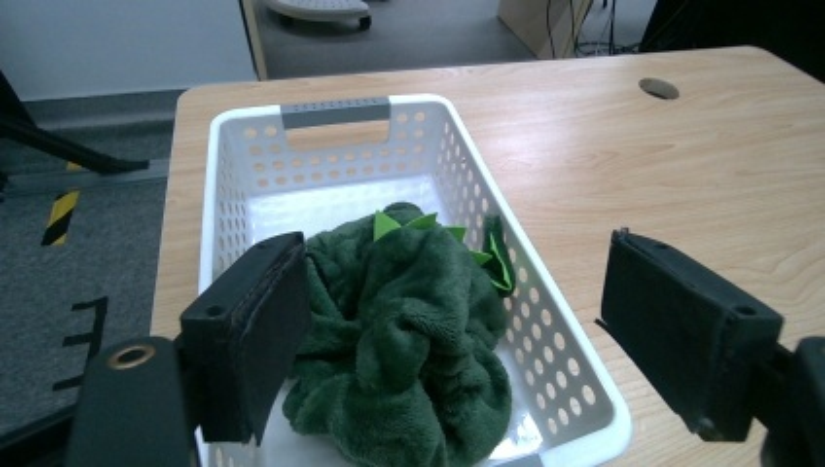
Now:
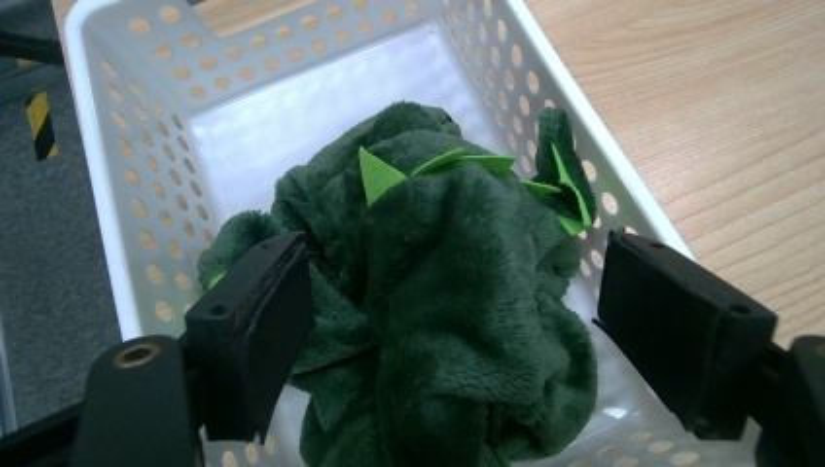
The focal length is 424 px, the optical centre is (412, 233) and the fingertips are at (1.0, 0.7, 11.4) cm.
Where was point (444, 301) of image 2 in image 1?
[413, 283]
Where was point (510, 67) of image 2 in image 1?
[473, 197]
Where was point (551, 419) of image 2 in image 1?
[472, 419]
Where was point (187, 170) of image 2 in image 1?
[242, 226]
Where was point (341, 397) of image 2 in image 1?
[321, 377]
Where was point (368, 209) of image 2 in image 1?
[374, 242]
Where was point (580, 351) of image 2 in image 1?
[499, 385]
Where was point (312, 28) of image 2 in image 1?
[351, 160]
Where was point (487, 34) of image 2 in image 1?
[461, 179]
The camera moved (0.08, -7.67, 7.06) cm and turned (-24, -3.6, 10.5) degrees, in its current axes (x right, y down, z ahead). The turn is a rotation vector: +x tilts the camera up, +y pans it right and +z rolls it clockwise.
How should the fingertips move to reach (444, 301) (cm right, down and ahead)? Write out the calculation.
In image 1: (413, 283)
Lens distortion: small
Corrected for the turn = (413, 283) rotated by (24, 3.6, -10.5) degrees = (433, 98)
Parallax in y = 98 − 301 = -203 px
Pixels from centre = 98 − 233 = -135 px
Depth = (focal length × move down − pixels from centre × move ahead) ÷ parallax = (424 × (-7.67) − (-135) × 7.06) ÷ (-203) = (-3252.08 − (-953.1)) ÷ (-203) = -2298.98 ÷ (-203) = 11.3 cm
Right of the camera = (x − centre x) × depth ÷ focal length = (444 − 412) × 11.3 ÷ 424 = 0.9 cm
Down from the camera = (y − centre y) × depth ÷ focal length = (301 − 233) × 11.3 ÷ 424 = 1.8 cm
Offset = (right, down, depth) − fingertips = (0.9, 1.8, 11.3) − (1.0, 0.7, 11.4) = (-0.1, 1.1, -0.1) cm
Between the fingers? yes
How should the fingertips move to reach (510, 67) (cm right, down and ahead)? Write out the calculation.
In image 1: (473, 197)
Lens distortion: small
Corrected for the turn = (473, 197) rotated by (24, 3.6, -10.5) degrees = (485, -17)
Parallax in y = -17 − 67 = -84 px
Pixels from centre = -17 − 233 = -250 px
Depth = (focal length × move down − pixels from centre × move ahead) ÷ parallax = (424 × (-7.67) − (-250) × 7.06) ÷ (-84) = (-3252.08 − (-1765)) ÷ (-84) = -1487.08 ÷ (-84) = 17.7 cm
Right of the camera = (x − centre x) × depth ÷ focal length = (510 − 412) × 17.7 ÷ 424 = 4.1 cm
Down from the camera = (y − centre y) × depth ÷ focal length = (67 − 233) × 17.7 ÷ 424 = -6.9 cm
Offset = (right, down, depth) − fingertips = (4.1, -6.9, 17.7) − (1.0, 0.7, 11.4) = (3.1, -7.6, 6.3) cm
Between the fingers? no
